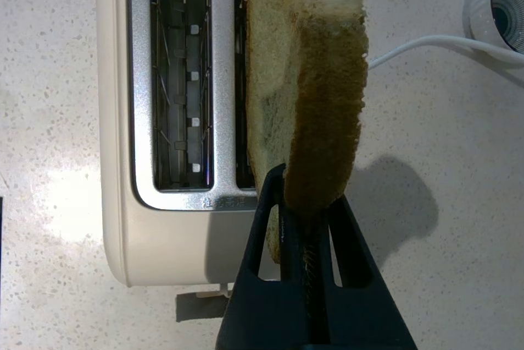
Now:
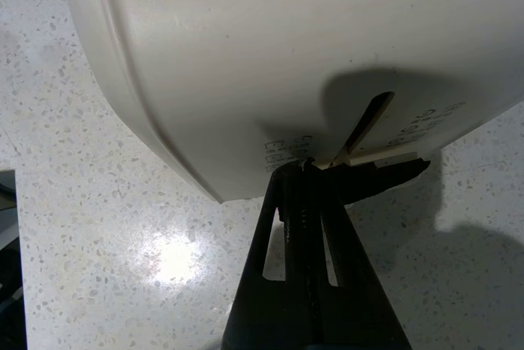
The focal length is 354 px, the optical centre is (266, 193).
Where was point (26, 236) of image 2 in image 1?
[7, 246]
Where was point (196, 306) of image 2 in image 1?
[126, 307]
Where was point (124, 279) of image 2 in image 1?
[78, 284]
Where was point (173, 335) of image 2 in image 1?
[107, 323]
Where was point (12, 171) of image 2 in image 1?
[0, 198]
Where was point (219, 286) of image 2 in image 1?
[143, 296]
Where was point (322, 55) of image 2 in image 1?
[203, 284]
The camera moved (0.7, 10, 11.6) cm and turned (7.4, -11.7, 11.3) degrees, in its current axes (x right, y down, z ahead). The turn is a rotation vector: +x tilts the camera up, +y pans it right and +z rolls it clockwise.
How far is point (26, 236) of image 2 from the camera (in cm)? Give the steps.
In image 1: (7, 246)
Lens distortion: small
Corrected for the turn = (7, 246) rotated by (-7.4, 11.7, -11.3) degrees = (116, 325)
Disparity in x = 116 − 26 = 90 px
Pixels from centre = 116 − 266 = -150 px
Depth = (focal length × move right − pixels from centre × move ahead) ÷ disparity = (354 × 0.7 − (-150) × 11.6) ÷ 90 = (247.8 − (-1740)) ÷ 90 = 1987.8 ÷ 90 = 22.1 cm
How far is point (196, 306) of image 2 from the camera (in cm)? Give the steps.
In image 1: (126, 307)
Lens distortion: small
Corrected for the turn = (126, 307) rotated by (-7.4, 11.7, -11.3) degrees = (228, 371)
Disparity in y = 371 − 306 = 65 px
Pixels from centre = 371 − 193 = 178 px
Depth = (focal length × move down − pixels from centre × move ahead) ÷ disparity = (354 × 10 − 178 × 11.6) ÷ 65 = (3540 − 2064.8) ÷ 65 = 1475.2 ÷ 65 = 22.7 cm
